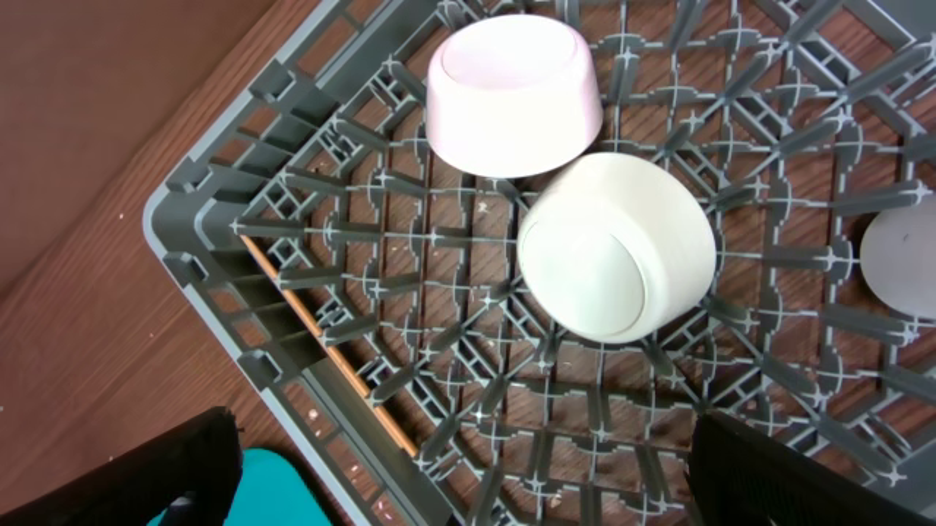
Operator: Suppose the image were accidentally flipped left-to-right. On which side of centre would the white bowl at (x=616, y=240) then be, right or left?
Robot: Left.
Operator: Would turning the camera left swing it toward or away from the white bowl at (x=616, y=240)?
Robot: Away from.
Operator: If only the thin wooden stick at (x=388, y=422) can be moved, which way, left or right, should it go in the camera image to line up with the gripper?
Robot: Right.
